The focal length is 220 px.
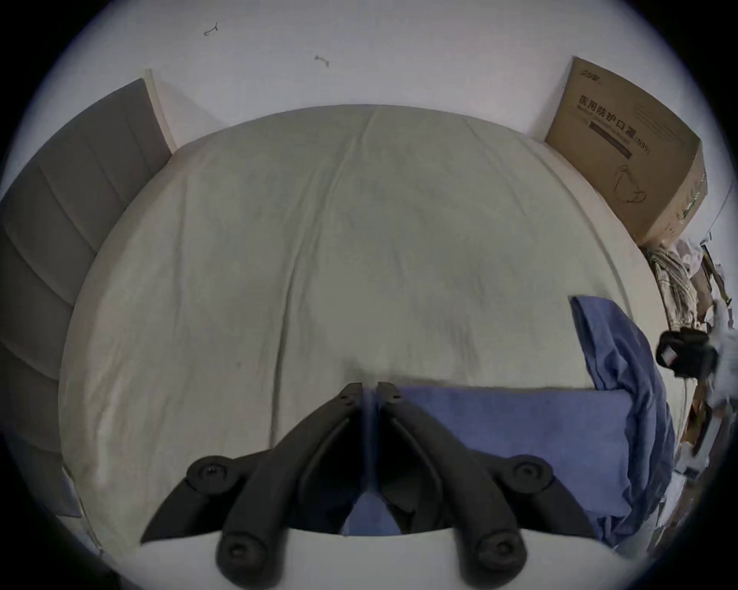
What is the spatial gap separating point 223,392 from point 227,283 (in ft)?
0.33

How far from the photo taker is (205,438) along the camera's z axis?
0.11 meters

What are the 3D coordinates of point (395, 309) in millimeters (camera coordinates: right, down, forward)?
(21, 10, 172)

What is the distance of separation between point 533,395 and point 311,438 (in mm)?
174

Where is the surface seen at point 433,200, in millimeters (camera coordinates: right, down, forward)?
(78, -117, 244)

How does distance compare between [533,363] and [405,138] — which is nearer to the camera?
[533,363]

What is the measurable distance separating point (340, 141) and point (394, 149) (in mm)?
102

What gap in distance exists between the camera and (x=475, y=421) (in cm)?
12.9

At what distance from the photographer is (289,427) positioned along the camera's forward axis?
0.411 ft

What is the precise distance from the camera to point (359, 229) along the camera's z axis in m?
0.21

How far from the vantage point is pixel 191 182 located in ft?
0.95

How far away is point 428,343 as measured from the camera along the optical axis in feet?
0.52

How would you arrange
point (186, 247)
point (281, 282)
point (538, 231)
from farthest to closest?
point (538, 231)
point (186, 247)
point (281, 282)

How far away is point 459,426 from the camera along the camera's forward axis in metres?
0.13

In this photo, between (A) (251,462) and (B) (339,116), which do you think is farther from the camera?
(B) (339,116)

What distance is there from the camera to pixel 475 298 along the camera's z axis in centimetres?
17.8

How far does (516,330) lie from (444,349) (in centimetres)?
7.4
